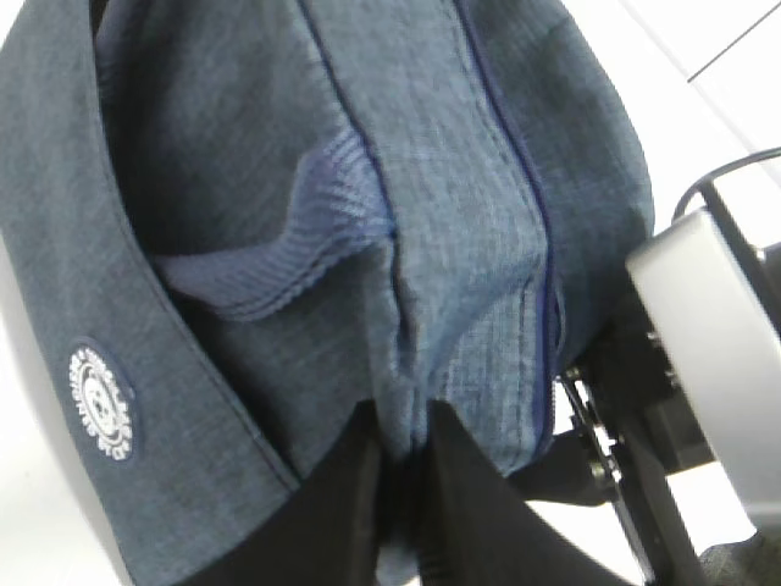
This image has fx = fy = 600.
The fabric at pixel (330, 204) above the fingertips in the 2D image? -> yes
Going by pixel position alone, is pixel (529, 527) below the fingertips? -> yes
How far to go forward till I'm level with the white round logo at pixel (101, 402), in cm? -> 4.5
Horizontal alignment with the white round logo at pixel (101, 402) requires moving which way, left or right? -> left
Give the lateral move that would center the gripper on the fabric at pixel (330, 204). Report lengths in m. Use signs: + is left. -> 0.012
